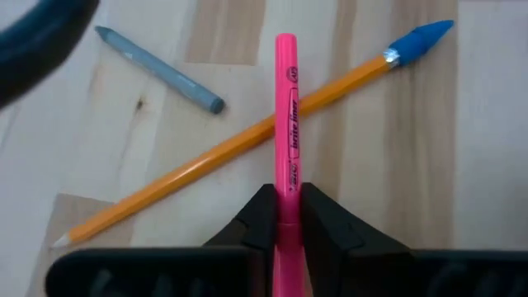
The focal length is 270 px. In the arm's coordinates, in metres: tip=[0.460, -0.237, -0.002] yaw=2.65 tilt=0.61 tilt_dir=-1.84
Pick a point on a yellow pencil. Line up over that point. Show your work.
Yellow pencil: pixel (223, 154)
Where the gripper would land: (290, 198)
Error right in the picture ≈ -0.026 m
Error up in the picture ≈ 0.017 m
Picture right, in the arm's axes = (cos(yaw), sin(yaw)) = (cos(2.65), sin(2.65)) = (-0.882, 0.472)
Picture up, in the arm's axes = (-sin(yaw), cos(yaw)) = (-0.472, -0.882)
Move = error right * picture right + error up * picture up = -0.026 * (-0.882, 0.472) + 0.017 * (-0.472, -0.882) = (0.015, -0.027) m
Goal = tip + move = (0.460, -0.237) + (0.015, -0.027) = (0.475, -0.264) m
Distance to move = sqrt(0.015^2 + (-0.027)^2) = 0.031 m
Lined up before the move (within 0.02 m)? 0.031 >= 0.02, so no
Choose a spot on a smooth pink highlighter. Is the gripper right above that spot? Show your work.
Smooth pink highlighter: pixel (287, 124)
Where the gripper would land: (290, 198)
Error right in the picture ≈ 0.002 m
Error up in the picture ≈ 0.025 m
Picture right, in the arm's axes = (cos(yaw), sin(yaw)) = (cos(2.65), sin(2.65)) = (-0.882, 0.472)
Picture up, in the arm's axes = (-sin(yaw), cos(yaw)) = (-0.472, -0.882)
Move = error right * picture right + error up * picture up = 0.002 * (-0.882, 0.472) + 0.025 * (-0.472, -0.882) = (-0.014, -0.021) m
Goal = tip + move = (0.460, -0.237) + (-0.014, -0.021) = (0.446, -0.258) m
Distance to move = sqrt((-0.014)^2 + (-0.021)^2) = 0.025 m
Lined up (within 0.02 m)? 0.025 >= 0.02, so no
